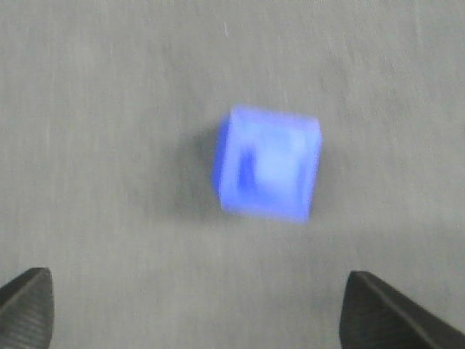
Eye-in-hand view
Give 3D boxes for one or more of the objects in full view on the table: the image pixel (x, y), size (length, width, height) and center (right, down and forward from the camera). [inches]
- blue cube: [267, 163]; [2.6, 2.4, 3.4]; [0.9, -0.4, 9.8] in

